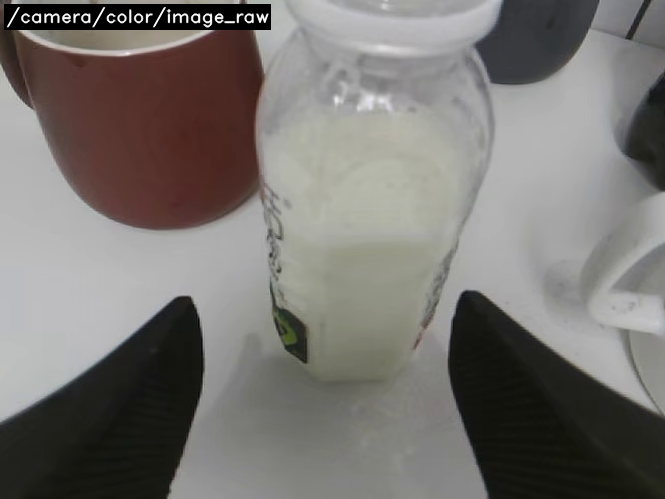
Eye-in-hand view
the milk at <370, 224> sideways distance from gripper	Right: 0.009 meters.
